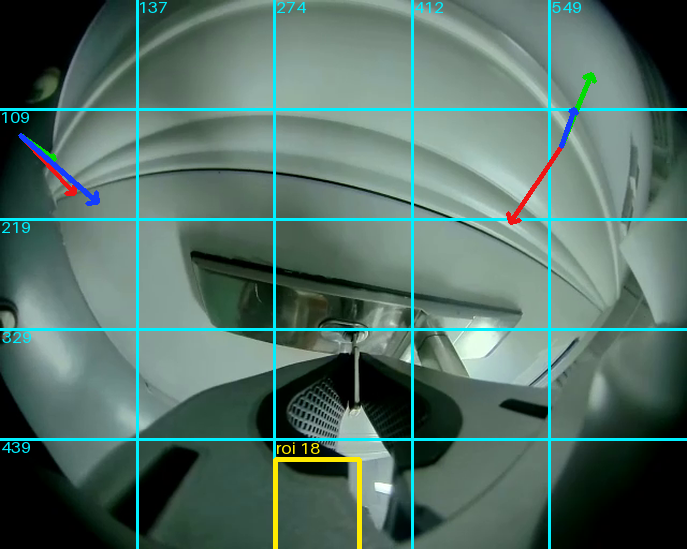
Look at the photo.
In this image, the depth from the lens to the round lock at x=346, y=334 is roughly 11.9 cm.
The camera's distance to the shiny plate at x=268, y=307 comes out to 10.4 cm.
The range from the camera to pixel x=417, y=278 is 10.7 cm.
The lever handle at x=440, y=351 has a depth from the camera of 10.7 cm.
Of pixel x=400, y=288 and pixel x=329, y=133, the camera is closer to pixel x=329, y=133.
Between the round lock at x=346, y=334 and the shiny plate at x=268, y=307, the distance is 6.0 cm.
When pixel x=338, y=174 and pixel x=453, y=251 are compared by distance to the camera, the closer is pixel x=338, y=174.
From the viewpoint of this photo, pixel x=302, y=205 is 8.4 cm away.
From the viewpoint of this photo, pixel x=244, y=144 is 6.3 cm away.
